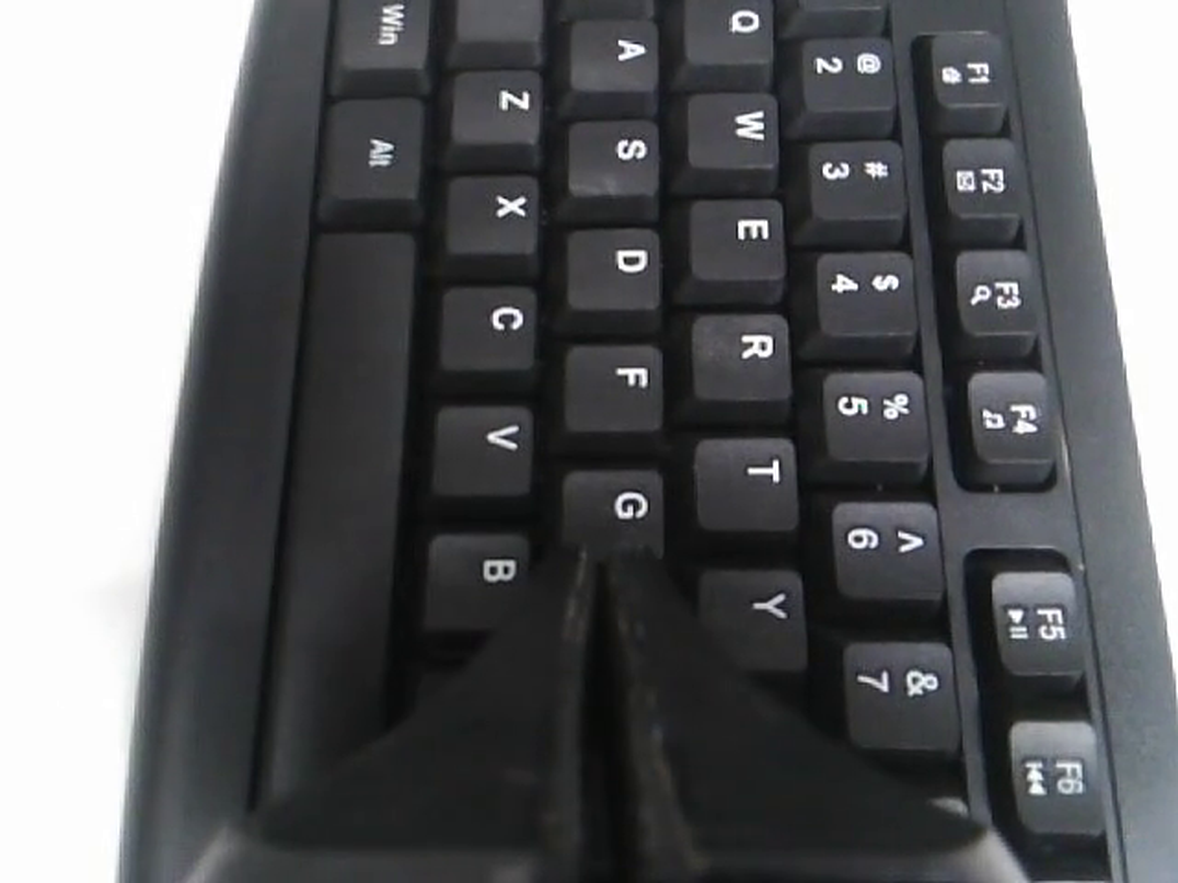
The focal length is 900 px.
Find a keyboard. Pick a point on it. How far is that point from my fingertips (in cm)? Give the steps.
Where the fingertips would meet: pixel (600, 658), depth ≈ 12.0 cm
Keyboard: pixel (626, 276), depth ≈ 13.8 cm
Forward = object depth − fingertip depth = 13.8 − 12.0 = 1.8 cm
Right of the fingertips ≈ 0.4 cm
Down from the fingertips ≈ -5.3 cm
Total distance = √(forward² + right² + down²) = √(1.8² + 0.4² + (-5.3)²) = 5.6 cm
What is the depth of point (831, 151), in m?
0.143
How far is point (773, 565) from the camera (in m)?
0.127
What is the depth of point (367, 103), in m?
0.150
